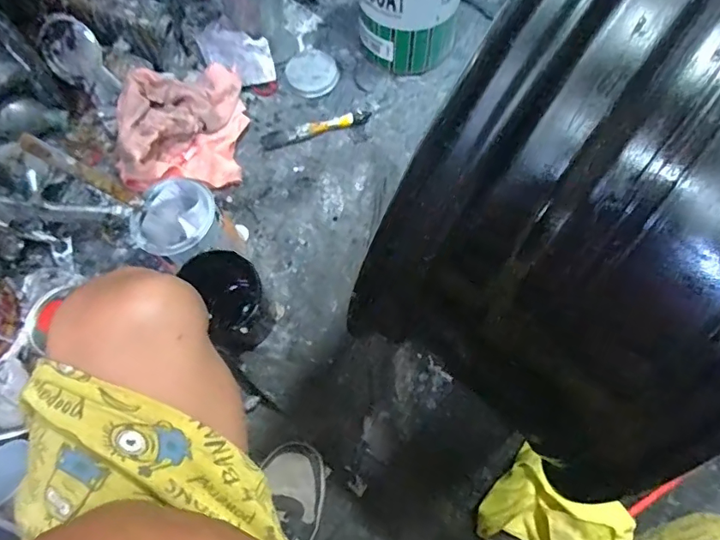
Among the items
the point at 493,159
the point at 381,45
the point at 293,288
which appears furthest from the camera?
the point at 381,45

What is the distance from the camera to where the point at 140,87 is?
734mm

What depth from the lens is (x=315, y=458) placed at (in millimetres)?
641

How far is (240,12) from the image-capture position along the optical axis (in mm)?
758

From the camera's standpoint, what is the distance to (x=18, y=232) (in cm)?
73.1

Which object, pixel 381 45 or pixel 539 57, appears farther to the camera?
pixel 381 45

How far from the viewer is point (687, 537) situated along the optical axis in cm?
39.0

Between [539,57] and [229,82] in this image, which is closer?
[539,57]

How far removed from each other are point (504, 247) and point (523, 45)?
0.124 m

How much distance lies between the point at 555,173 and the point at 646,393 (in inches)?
5.81

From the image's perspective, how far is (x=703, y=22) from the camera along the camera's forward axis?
0.940ft

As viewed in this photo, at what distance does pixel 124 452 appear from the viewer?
0.304 meters

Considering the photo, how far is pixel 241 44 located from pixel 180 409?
69.3 cm

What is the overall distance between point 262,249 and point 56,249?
0.315 metres

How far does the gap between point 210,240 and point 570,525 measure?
551 millimetres

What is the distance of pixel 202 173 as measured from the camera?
0.775m

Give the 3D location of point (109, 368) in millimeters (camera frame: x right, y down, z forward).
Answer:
(-151, 59, 304)

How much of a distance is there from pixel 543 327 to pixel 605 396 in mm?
58

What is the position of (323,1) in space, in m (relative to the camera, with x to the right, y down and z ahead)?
(-0.066, -0.485, 0.915)

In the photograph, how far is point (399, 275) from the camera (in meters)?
0.362

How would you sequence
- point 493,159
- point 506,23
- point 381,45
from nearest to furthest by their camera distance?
1. point 506,23
2. point 493,159
3. point 381,45

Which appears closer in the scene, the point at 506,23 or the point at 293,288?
the point at 506,23

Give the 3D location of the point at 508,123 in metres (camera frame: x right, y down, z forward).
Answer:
(0.089, -0.088, 0.304)
